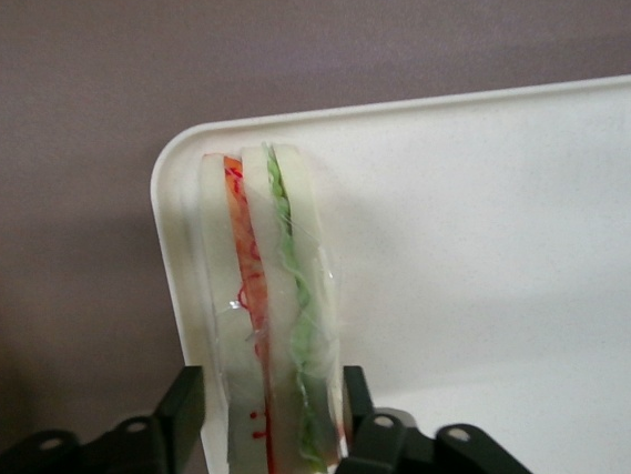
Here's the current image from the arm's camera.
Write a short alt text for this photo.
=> A wrapped sandwich sits between two black gripper fingers at the side of a pale tray.
Compared with pixel (250, 168), is pixel (621, 372) farther from the camera?
=> Yes
At what distance from the camera does pixel (122, 326) appear? (Unit: millimetres) A rough figure will do.
=> 241mm
Report the depth value at pixel (462, 434). (Unit: millimetres) A rough figure will do.
=> 105mm
Work out how far the cream tray @ (499, 248) is from the camera's viewpoint. (Unit: millimetres) A rough figure will do.
=> 220mm
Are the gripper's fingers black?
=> Yes, the gripper's fingers are black.
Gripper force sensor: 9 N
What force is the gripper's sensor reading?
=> The gripper's force sensor reads 9 N.
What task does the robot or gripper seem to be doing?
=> Picking up or placing a wrapped sandwich
